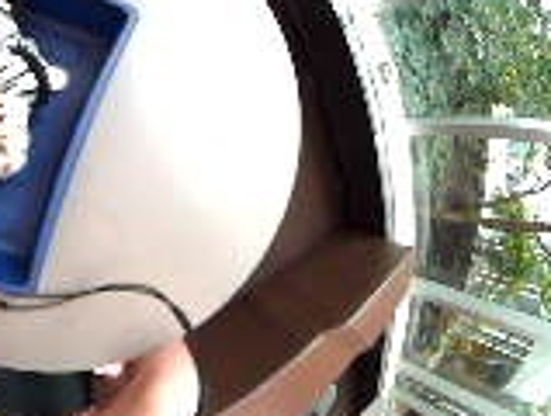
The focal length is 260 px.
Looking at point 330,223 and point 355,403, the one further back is point 355,403.
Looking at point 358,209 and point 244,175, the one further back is point 358,209.
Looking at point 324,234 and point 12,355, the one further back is point 324,234.
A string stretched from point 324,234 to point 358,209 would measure 0.9 feet.
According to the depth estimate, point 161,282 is 1.4 feet from the camera.
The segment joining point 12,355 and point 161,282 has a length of 1.0 feet.
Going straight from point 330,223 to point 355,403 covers 7.1 feet.
